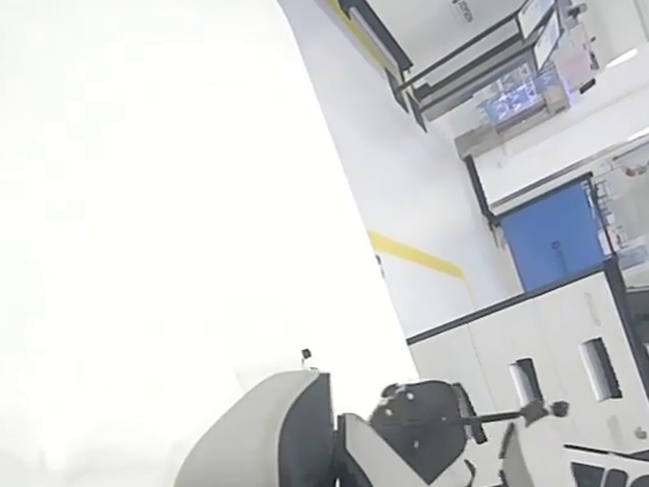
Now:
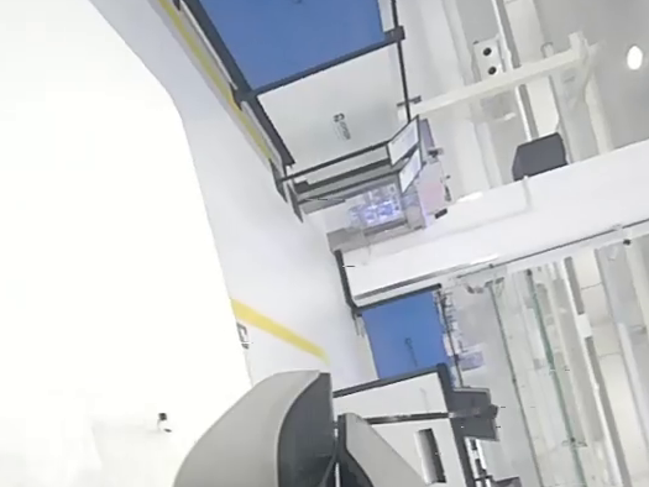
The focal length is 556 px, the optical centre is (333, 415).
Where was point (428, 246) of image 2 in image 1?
[573, 129]
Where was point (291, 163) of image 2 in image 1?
[408, 67]
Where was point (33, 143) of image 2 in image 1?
[135, 66]
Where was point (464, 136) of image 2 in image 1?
out of view
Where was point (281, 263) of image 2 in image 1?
[408, 180]
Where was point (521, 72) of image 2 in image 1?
out of view
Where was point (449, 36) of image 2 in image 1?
out of view
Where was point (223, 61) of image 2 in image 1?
out of view
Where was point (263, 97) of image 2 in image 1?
out of view
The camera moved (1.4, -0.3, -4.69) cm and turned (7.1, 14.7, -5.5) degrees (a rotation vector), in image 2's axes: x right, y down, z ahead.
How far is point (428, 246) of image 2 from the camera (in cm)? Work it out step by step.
In image 1: (573, 129)
Lens distortion: small
Without the rotation = (573, 129) rotated by (-7.1, -14.7, 5.5) degrees = (430, 243)
Shift in y = 243 - 246 = -3 px, too small to triangulate
Depth ≈ 422.5 cm
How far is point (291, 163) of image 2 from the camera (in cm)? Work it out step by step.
In image 1: (408, 67)
Lens distortion: small
Without the rotation = (408, 67) rotated by (-7.1, -14.7, 5.5) degrees = (292, 160)
Shift in y = 160 - 163 = -3 px, too small to triangulate
Depth ≈ 362.3 cm
